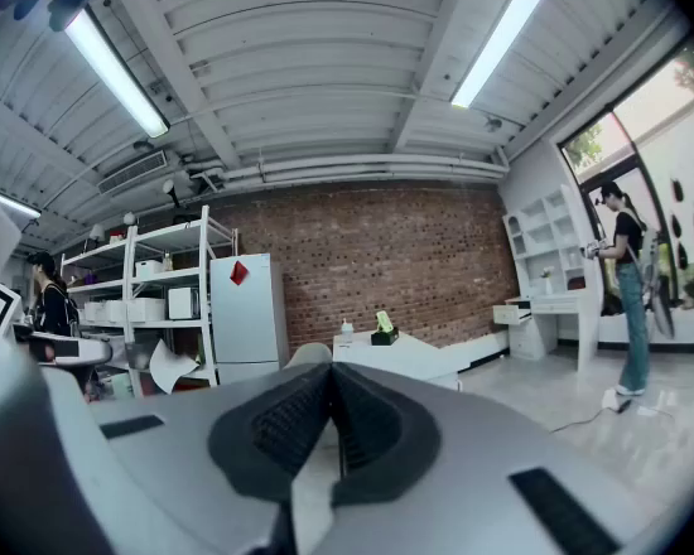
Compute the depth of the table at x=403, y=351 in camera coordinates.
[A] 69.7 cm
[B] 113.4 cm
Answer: B
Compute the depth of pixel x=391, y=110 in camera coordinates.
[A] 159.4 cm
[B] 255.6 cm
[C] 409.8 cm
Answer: A
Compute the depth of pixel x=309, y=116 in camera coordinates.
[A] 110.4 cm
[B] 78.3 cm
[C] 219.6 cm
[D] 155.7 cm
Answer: D
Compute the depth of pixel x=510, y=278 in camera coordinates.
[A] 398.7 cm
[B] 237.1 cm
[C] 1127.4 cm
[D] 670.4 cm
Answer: B
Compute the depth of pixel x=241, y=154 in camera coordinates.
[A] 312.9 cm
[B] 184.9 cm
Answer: B
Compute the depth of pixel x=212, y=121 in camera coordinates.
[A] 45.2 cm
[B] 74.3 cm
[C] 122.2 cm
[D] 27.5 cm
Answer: C
